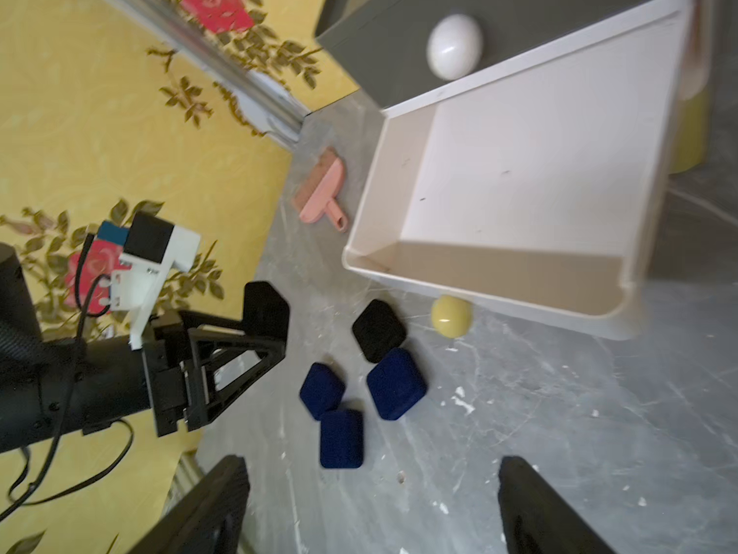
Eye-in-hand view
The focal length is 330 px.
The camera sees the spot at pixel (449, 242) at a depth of 280 millimeters.
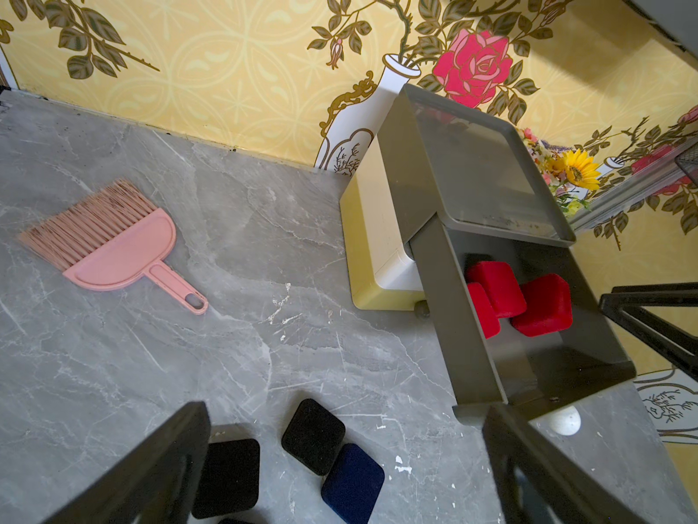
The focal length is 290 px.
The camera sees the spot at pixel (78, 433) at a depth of 262 millimeters.
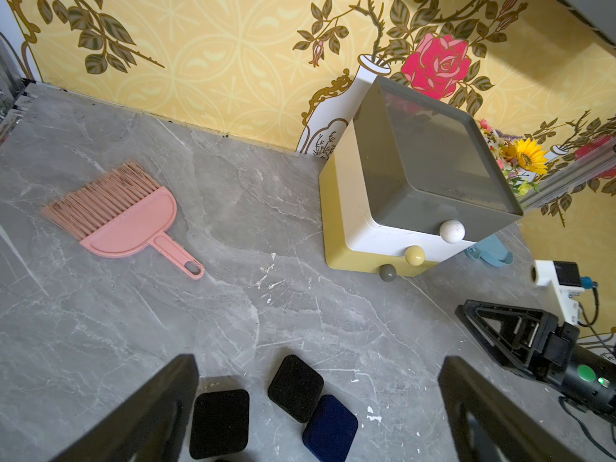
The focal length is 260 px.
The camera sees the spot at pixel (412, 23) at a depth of 382 millimeters.
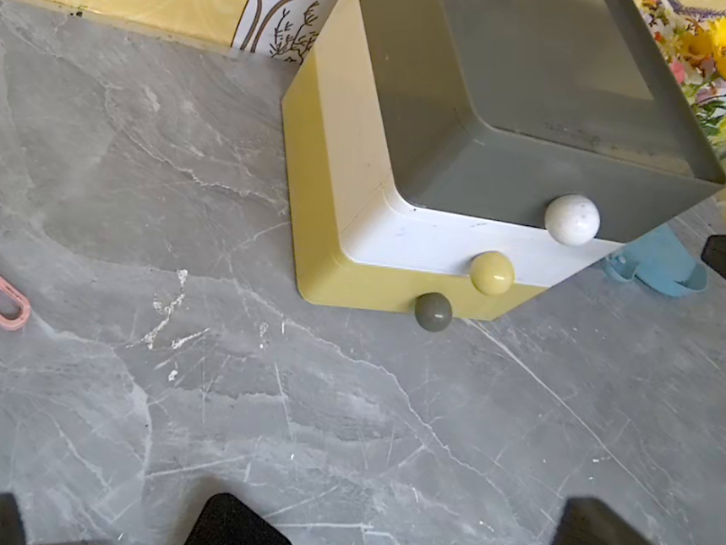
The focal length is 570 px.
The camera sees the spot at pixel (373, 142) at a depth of 369 millimeters.
